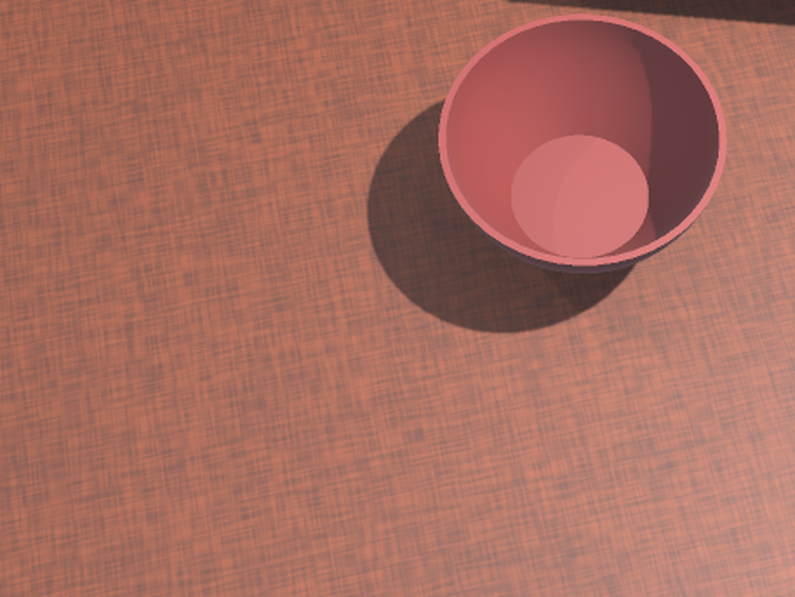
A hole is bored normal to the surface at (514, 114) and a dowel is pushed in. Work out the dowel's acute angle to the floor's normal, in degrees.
60°
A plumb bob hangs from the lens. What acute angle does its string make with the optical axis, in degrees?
24°
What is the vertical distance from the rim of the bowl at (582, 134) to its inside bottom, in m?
0.050 meters
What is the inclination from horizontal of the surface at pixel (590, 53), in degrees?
68°
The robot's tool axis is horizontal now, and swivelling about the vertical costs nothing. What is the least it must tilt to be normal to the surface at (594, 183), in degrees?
90°
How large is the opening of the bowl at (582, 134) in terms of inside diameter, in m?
0.102 meters
